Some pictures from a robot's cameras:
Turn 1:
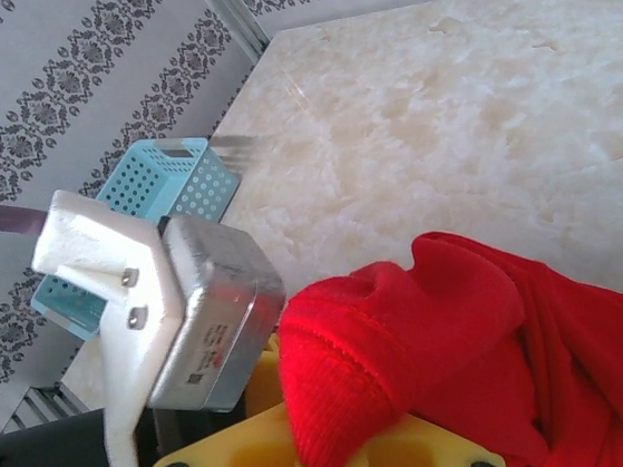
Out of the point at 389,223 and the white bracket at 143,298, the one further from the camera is the point at 389,223.
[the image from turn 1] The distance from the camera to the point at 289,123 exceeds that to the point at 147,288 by 557 millimeters.
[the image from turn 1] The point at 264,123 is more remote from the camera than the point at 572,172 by 316 millimeters.
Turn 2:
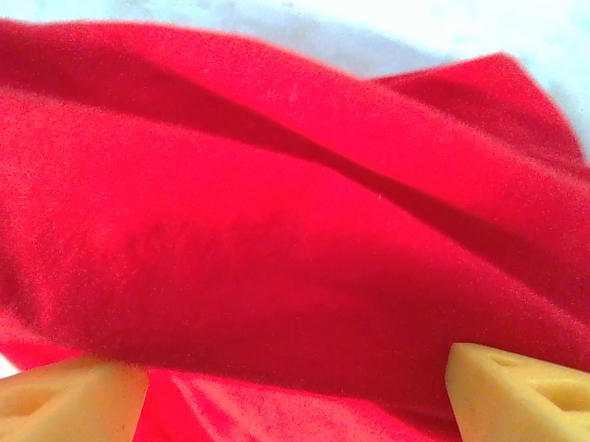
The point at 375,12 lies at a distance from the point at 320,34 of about 34 millimeters.
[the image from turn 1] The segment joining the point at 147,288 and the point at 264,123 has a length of 624 millimeters.
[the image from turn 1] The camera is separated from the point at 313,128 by 625 millimeters.
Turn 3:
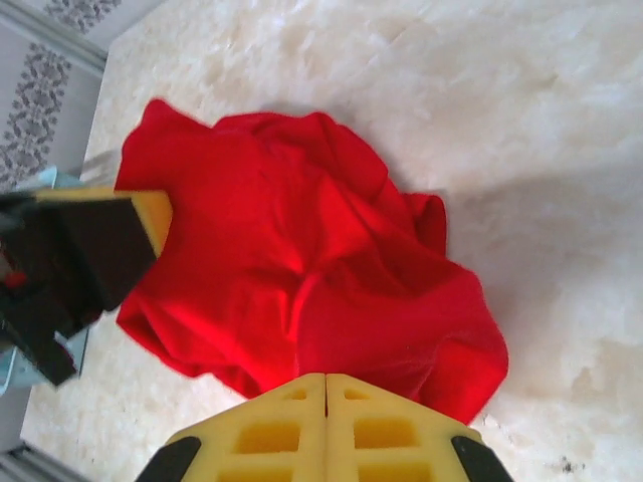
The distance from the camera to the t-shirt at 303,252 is 245 millimeters.
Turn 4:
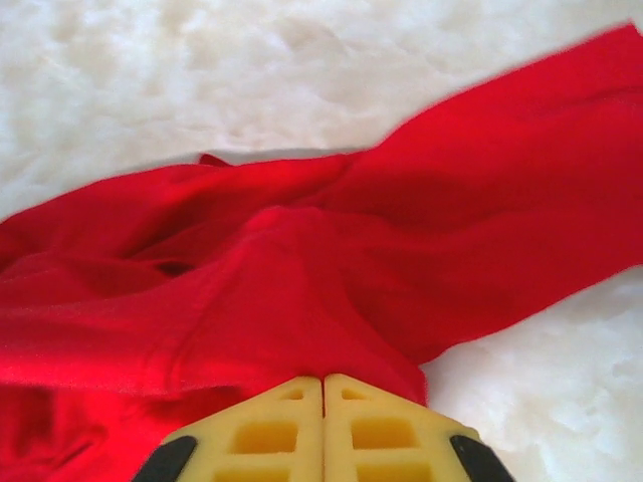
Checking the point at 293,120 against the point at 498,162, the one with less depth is the point at 498,162.
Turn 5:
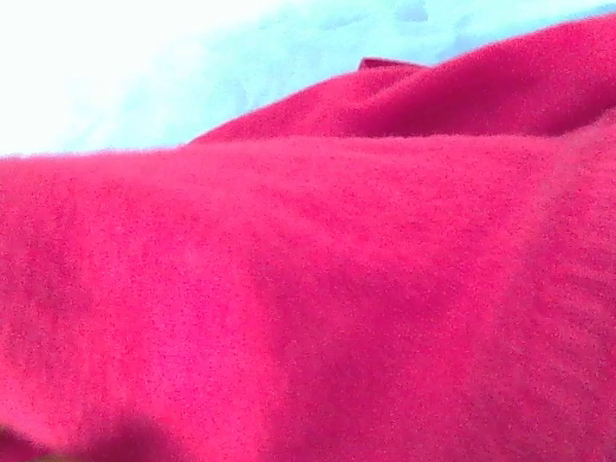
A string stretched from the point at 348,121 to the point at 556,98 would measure 58 millimeters.
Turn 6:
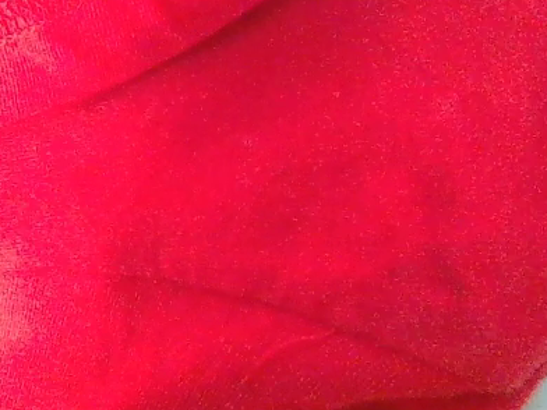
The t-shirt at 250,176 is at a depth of 88 millimeters.
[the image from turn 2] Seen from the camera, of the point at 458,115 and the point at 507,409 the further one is the point at 458,115.
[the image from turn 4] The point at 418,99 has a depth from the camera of 249 millimeters.
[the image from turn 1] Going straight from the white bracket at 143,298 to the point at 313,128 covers 545 millimeters.
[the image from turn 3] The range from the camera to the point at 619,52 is 234 millimeters.
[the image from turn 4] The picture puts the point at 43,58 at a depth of 385 millimeters.
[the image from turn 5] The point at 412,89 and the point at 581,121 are 47 millimeters apart.
